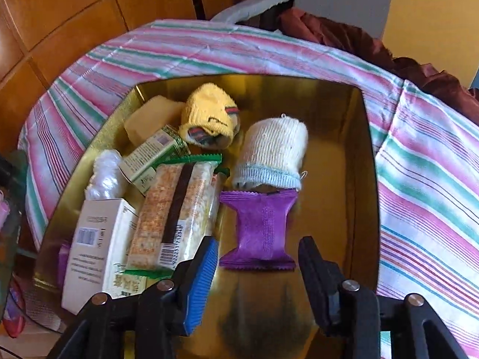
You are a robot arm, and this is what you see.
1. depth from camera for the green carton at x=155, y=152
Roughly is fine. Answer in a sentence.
From where the picture was taken, the green carton at x=155, y=152 is about 207 mm away.
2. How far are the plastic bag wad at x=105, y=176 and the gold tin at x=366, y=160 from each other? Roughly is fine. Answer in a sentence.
The gold tin at x=366, y=160 lies at a distance from the plastic bag wad at x=105, y=176 of about 247 mm.
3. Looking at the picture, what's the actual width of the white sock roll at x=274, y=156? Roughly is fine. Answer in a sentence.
The estimated width of the white sock roll at x=274, y=156 is 54 mm.
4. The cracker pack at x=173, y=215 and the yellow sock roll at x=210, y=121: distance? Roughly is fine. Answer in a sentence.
The segment joining the cracker pack at x=173, y=215 and the yellow sock roll at x=210, y=121 has a length of 100 mm.
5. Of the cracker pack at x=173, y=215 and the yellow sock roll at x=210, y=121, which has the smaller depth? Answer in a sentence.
Out of the cracker pack at x=173, y=215 and the yellow sock roll at x=210, y=121, closest to the camera is the cracker pack.
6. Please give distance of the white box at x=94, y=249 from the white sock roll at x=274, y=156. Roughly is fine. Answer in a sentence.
distance from the white box at x=94, y=249 to the white sock roll at x=274, y=156 is roughly 160 mm
